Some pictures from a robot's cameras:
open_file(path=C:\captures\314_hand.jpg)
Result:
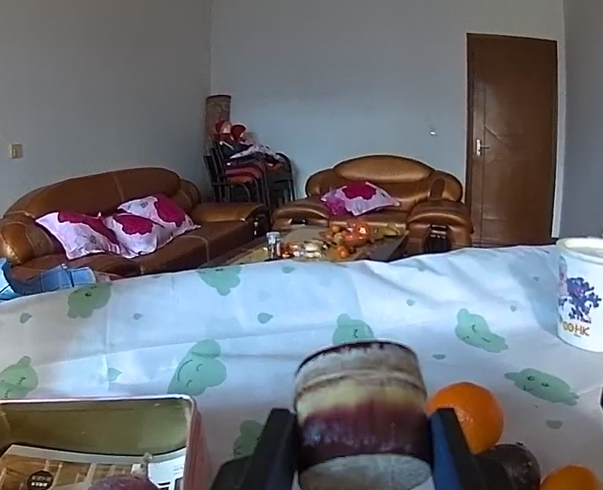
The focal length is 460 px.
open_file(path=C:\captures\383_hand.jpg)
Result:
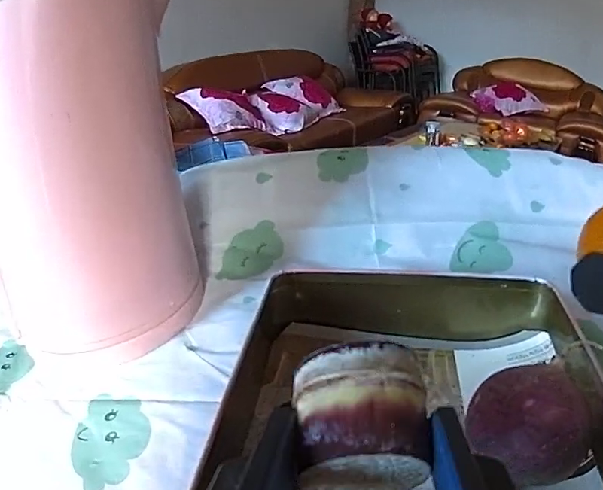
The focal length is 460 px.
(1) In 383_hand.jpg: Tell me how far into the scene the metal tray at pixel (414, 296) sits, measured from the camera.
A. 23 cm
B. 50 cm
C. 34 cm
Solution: A
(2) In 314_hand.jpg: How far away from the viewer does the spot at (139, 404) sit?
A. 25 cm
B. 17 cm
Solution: A
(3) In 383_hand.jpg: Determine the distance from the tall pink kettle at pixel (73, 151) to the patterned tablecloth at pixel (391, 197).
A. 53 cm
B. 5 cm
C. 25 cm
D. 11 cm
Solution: C
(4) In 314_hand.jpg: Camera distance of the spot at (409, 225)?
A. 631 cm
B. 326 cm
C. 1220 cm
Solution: B
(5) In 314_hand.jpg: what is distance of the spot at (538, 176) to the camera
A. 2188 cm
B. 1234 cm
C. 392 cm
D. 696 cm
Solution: C
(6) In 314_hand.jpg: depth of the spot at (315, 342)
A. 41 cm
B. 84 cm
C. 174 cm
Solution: A
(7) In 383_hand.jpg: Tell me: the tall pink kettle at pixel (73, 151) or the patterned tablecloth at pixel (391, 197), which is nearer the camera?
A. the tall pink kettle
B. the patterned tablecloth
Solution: A
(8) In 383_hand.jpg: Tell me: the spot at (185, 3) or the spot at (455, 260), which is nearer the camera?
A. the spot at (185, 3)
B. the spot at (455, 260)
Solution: B
